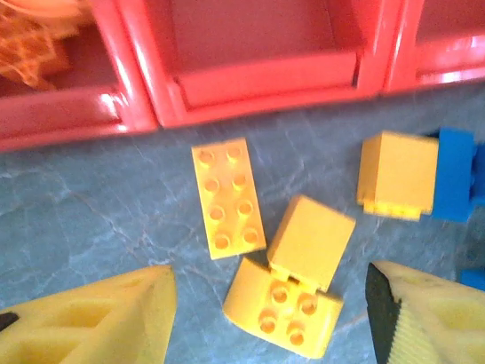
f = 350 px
**Is the target, the cube, left or right of where the fingers are? Use a full sentence.**
Relative to the end effector, the cube falls on the right.

**What move in the gripper's own frame would carry the fingertips to the rounded brick seen at (281, 313)? Use a full sentence.**
The arm brings its fingertips to the rounded brick seen at (281, 313) by translating the gripper 0.7cm right, 8.4cm down and 5.8cm forward.

**Could you tell me how far to the left or right the flat brick seen at (228, 197) is from the fingers? Use a full sentence.**
Lining my fingers up with the flat brick seen at (228, 197) takes a sideways move of 2.3cm left.

**For this image, determine the depth of the cube. Use a full sentence.**
Seen from the camera, the cube lies at a depth of 17.6cm.

**In the direction the gripper is pointing, how far off is the flat brick seen at (228, 197)? Use a full sentence.**
The along-axis distance from the fingertips to the flat brick seen at (228, 197) works out to 9.7cm.

